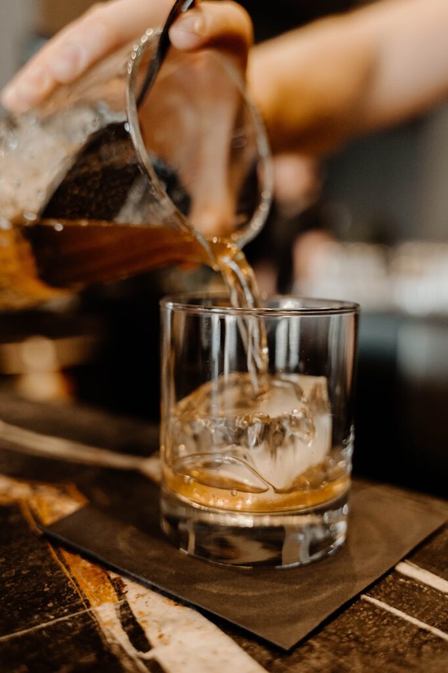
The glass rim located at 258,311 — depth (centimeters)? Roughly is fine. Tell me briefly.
Its depth is about 37 centimeters.
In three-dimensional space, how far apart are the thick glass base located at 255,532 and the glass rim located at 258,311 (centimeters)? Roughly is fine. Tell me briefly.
~9 centimeters
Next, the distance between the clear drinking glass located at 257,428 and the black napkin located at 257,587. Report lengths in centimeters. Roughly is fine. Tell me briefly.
~6 centimeters
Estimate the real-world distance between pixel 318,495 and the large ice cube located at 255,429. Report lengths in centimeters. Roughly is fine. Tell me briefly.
4 centimeters or so.
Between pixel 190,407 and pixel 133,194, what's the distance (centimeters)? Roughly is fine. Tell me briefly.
About 9 centimeters.
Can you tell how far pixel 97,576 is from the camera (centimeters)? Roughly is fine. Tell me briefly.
Its depth is about 37 centimeters.
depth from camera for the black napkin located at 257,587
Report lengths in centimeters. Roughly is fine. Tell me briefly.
37 centimeters.
